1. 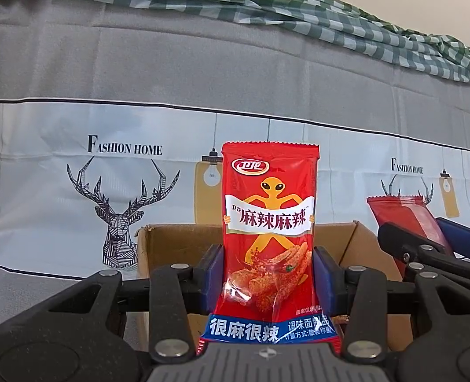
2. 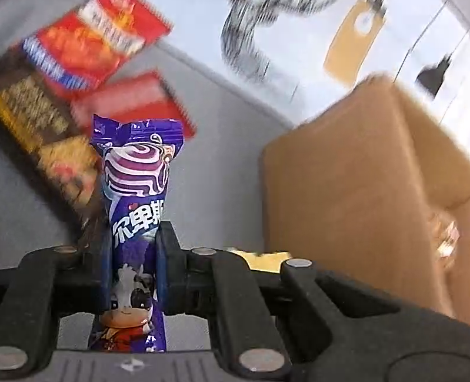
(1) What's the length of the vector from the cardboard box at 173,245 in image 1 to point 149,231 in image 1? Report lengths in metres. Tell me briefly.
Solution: Around 0.034 meters, point to point.
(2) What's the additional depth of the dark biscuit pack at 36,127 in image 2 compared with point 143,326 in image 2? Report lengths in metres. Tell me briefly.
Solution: I'd say 0.086 meters.
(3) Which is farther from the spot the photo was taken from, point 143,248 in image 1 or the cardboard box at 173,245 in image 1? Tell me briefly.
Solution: The cardboard box at 173,245 in image 1 is farther.
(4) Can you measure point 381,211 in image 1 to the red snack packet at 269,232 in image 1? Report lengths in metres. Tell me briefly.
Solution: It's about 0.090 meters.
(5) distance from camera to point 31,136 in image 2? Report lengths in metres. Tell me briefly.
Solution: The camera is 0.209 meters from point 31,136 in image 2.
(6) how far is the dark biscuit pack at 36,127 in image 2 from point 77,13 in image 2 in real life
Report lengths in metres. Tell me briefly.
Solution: It's about 0.114 meters.
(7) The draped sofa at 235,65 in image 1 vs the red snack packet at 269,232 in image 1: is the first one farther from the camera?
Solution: Yes
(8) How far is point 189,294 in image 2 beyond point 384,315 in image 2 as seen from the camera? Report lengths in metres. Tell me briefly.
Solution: 0.022 meters more distance.
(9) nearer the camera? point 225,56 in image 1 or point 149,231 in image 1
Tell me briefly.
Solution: Pretty sure it's point 149,231 in image 1.
